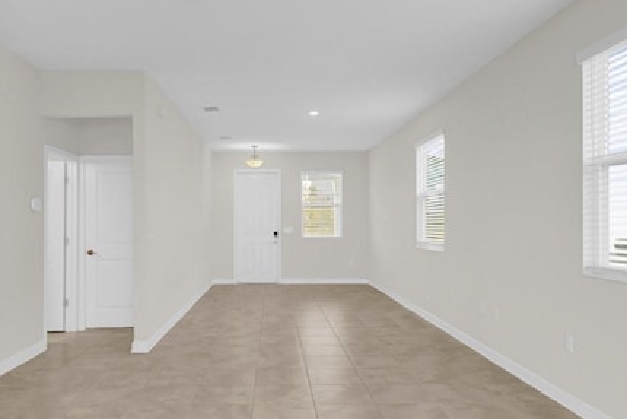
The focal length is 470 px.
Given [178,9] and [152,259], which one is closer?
[178,9]

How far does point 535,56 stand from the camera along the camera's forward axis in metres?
3.78

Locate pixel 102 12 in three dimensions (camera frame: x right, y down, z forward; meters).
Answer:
(-1.50, -1.39, 3.29)

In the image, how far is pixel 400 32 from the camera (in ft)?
12.4

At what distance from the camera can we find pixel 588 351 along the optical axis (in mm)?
3132

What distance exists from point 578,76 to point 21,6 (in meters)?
3.80

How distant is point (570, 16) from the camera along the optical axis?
11.0 feet

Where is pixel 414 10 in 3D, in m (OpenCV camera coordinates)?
(0.70, -1.38, 3.41)

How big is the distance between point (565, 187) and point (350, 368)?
2199 millimetres

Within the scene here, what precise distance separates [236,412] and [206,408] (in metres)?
0.23

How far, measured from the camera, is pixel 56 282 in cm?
529

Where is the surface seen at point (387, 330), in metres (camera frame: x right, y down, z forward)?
(0.85, 1.43, 5.59)

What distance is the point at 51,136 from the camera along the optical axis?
15.5 feet

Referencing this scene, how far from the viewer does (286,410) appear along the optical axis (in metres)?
3.16

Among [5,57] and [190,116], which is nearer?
[5,57]

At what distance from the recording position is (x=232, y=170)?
9621 millimetres

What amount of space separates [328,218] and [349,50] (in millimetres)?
5964

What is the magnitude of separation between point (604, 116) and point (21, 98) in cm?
460

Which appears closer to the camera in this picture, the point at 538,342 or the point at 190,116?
the point at 538,342

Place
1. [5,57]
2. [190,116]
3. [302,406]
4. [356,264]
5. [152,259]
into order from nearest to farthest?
1. [302,406]
2. [5,57]
3. [152,259]
4. [190,116]
5. [356,264]

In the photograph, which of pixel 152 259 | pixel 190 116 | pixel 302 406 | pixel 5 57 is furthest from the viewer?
pixel 190 116

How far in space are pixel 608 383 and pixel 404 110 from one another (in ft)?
13.6

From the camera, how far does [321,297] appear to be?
318 inches
